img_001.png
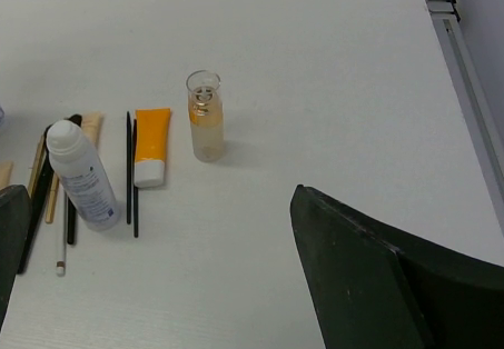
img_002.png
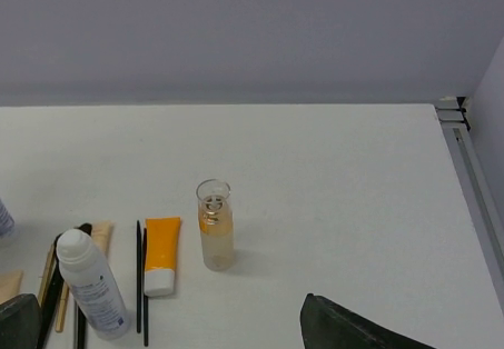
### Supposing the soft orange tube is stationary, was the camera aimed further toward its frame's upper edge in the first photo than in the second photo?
no

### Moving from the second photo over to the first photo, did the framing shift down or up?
down

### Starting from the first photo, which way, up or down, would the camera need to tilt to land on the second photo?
up

